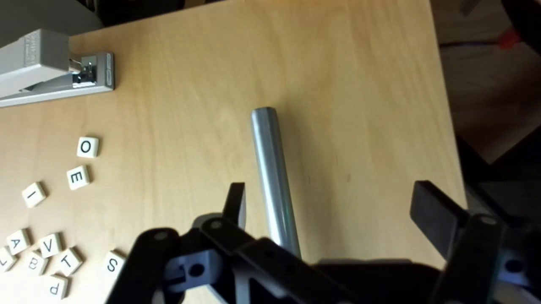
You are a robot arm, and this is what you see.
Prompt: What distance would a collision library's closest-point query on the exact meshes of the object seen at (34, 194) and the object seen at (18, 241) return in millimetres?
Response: 21

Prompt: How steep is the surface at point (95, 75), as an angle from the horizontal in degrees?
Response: 7

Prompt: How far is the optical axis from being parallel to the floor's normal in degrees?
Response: 13

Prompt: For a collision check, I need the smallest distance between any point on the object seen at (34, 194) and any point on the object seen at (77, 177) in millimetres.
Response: 29

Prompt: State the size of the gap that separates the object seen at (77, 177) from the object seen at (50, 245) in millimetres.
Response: 43

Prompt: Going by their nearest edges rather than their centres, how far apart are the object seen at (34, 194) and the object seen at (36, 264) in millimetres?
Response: 42

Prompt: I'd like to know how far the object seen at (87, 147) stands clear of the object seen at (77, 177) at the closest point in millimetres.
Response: 8

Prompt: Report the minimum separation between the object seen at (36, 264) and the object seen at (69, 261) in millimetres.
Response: 15

